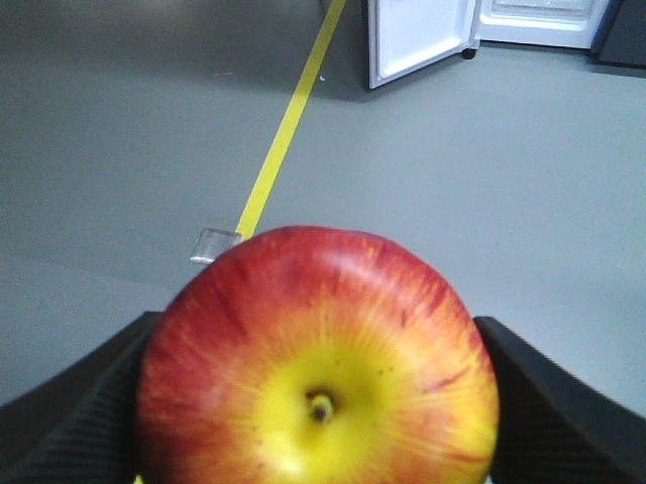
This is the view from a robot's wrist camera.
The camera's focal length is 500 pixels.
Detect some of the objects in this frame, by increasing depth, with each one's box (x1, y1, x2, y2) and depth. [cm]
clear plastic piece: [190, 228, 240, 264], 139.7 cm
white refrigerator: [367, 0, 611, 88], 147.9 cm

